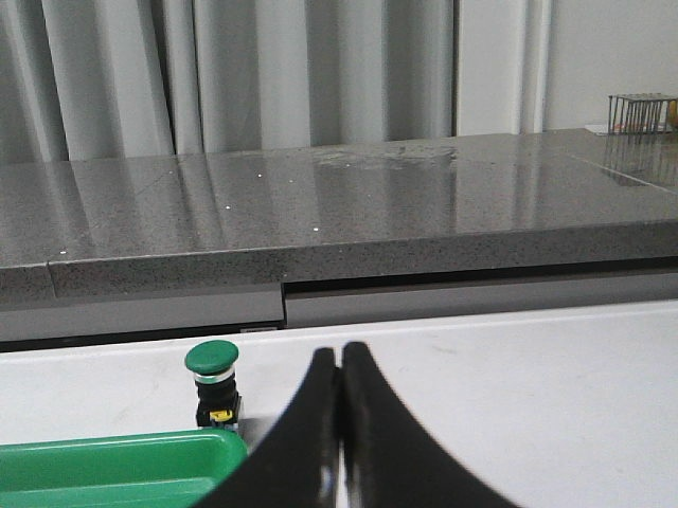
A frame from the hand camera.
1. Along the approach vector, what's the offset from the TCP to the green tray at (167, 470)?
19 cm
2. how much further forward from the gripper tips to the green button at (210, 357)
23 cm
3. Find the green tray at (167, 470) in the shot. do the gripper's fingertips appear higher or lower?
Higher
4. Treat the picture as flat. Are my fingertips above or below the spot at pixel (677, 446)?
Above
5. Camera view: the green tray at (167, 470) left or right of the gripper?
Left
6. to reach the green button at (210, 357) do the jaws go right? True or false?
False
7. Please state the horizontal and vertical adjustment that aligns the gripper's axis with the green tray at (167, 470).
12 cm left / 21 cm down
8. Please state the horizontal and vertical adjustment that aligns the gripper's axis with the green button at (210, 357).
10 cm left / 14 cm down
